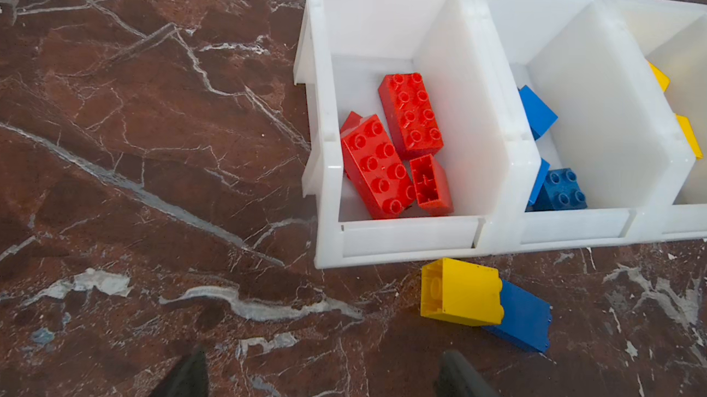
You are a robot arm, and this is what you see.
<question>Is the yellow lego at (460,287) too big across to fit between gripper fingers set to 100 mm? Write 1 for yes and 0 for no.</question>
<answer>0</answer>
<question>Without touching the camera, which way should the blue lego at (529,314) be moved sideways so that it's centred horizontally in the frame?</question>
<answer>left</answer>
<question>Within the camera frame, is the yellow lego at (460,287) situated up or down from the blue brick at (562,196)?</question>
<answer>down</answer>
